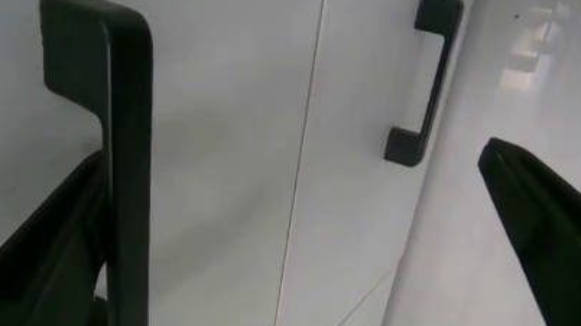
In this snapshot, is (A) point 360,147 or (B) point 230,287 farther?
(A) point 360,147

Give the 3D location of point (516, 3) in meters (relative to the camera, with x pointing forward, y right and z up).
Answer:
(0.427, 0.198, 0.139)

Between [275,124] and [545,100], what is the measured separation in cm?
34.1

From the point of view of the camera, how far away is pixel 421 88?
1.088 feet

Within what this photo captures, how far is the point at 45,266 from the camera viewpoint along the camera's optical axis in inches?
3.20

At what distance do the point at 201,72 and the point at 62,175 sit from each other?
52 mm

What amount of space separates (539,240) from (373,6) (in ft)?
0.510

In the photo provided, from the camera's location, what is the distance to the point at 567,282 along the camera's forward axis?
93mm

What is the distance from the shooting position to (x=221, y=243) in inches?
7.25

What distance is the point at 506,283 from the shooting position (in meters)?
0.493

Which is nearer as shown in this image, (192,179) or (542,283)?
(542,283)

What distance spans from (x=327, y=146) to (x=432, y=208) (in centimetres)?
32.0

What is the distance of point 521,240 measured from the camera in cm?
11.0

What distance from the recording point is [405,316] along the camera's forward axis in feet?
1.885

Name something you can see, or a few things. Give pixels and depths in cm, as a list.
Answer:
- black bar handle (109, 195): 10.0 cm

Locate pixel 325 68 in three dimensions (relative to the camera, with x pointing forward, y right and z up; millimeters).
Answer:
(208, 15, 41)

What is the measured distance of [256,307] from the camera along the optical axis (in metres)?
0.229

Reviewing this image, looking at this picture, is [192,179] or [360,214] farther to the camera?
[360,214]
